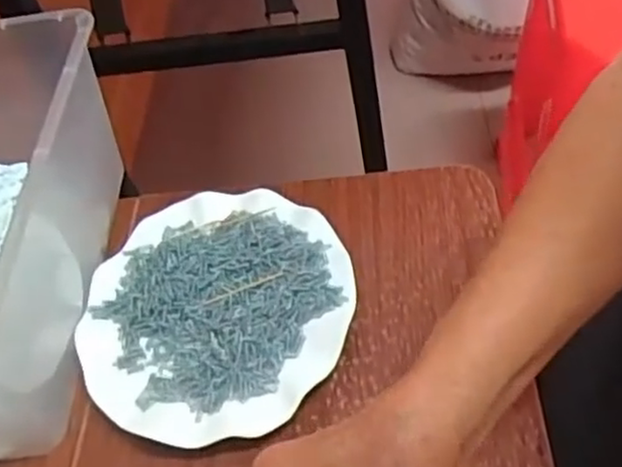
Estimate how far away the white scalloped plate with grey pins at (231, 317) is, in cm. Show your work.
Edge pixels: (79, 321), (352, 321)
Actual size ~ 18.7 cm
Apparent size = 352 - 79 = 273 px
Focal length ~ 700 px
Distance from the camera = focal length * actual size / apparent size = 700 * 18.7 / 273 = 47.9 cm
